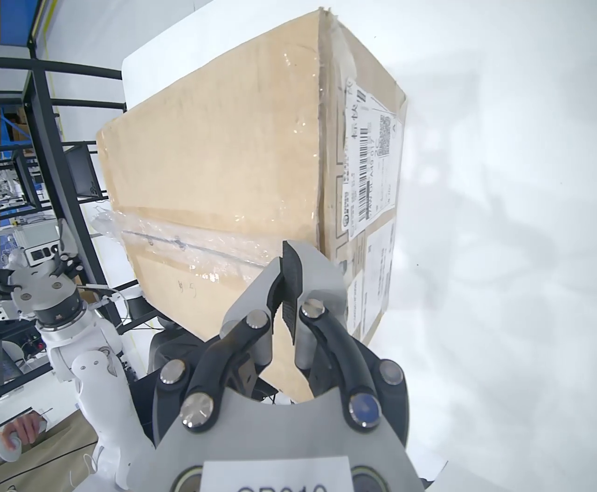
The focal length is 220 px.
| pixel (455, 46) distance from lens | 6.5 inches |
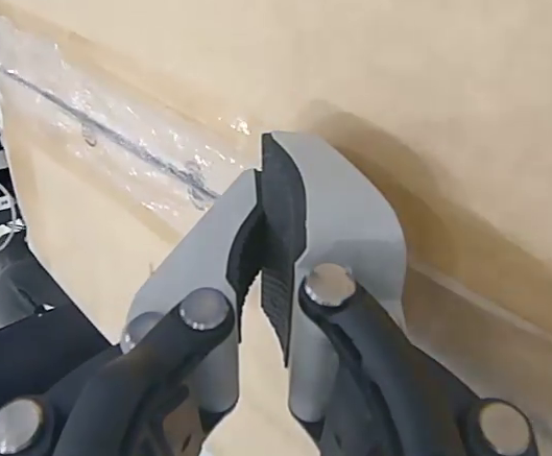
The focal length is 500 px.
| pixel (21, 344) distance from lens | 34.1 inches |
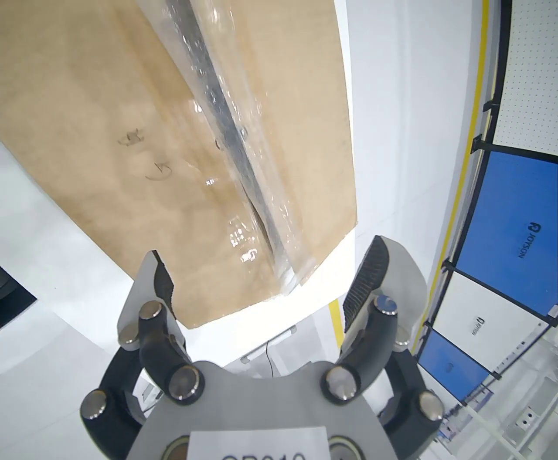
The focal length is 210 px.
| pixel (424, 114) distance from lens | 50.6 inches |
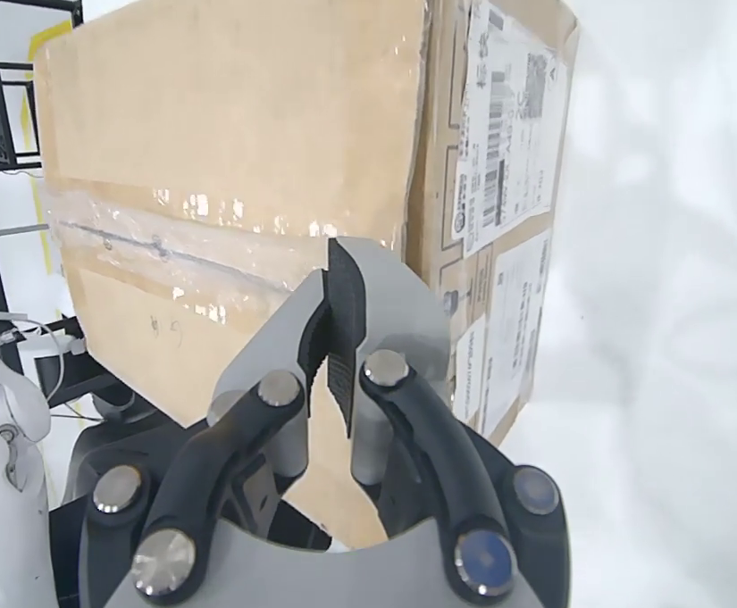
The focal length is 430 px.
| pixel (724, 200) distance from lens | 8.2 inches |
